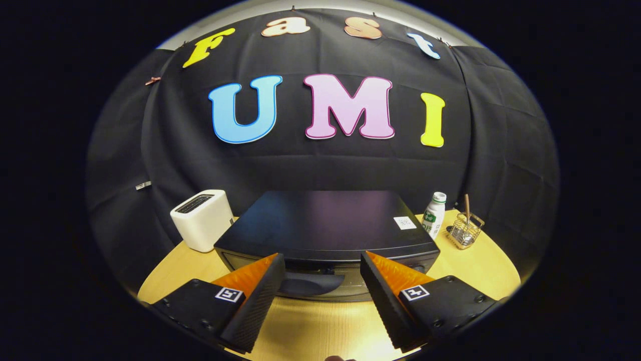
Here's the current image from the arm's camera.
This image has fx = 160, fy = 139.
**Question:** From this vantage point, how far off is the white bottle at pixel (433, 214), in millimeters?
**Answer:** Approx. 350 millimeters.

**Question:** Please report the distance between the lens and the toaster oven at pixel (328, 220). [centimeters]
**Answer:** Approx. 25.9 centimeters.

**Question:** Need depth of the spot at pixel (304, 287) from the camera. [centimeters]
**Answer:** Approx. 15.0 centimeters.

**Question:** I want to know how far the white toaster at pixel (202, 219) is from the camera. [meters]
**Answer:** Approx. 0.359 meters.

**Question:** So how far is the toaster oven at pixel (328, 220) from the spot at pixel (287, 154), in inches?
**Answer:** Approx. 17.6 inches.

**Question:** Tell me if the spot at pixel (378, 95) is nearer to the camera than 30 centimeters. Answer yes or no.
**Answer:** No.

